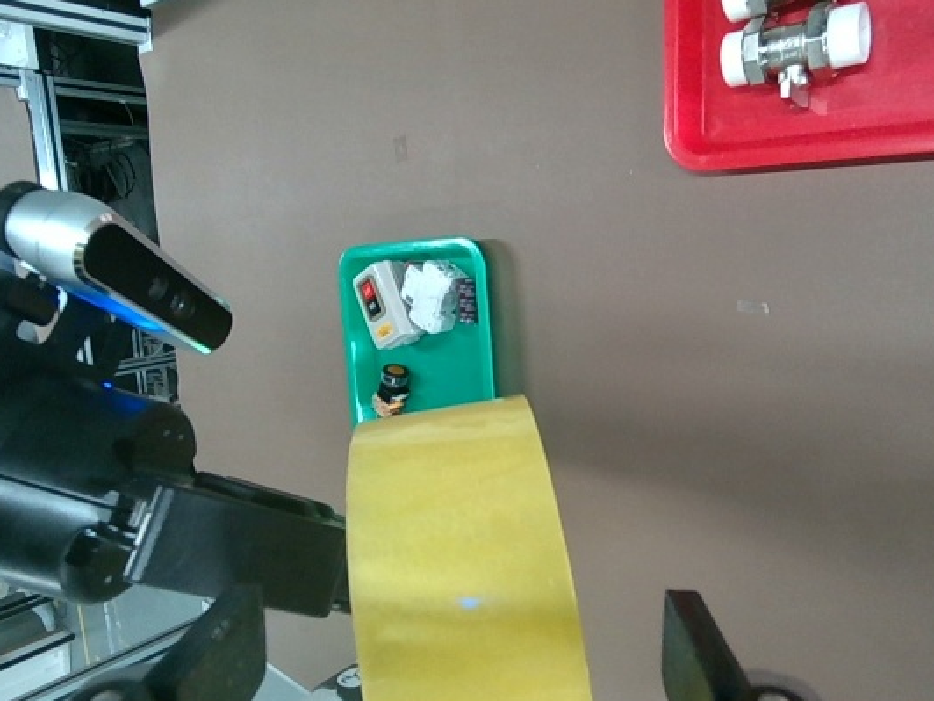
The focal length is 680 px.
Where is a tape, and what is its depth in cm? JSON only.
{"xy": [473, 666], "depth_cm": 14.9}
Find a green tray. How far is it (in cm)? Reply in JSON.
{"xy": [450, 364], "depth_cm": 83.5}
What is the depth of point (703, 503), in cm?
65.5
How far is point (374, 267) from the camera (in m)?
0.828
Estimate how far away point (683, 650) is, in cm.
12.8
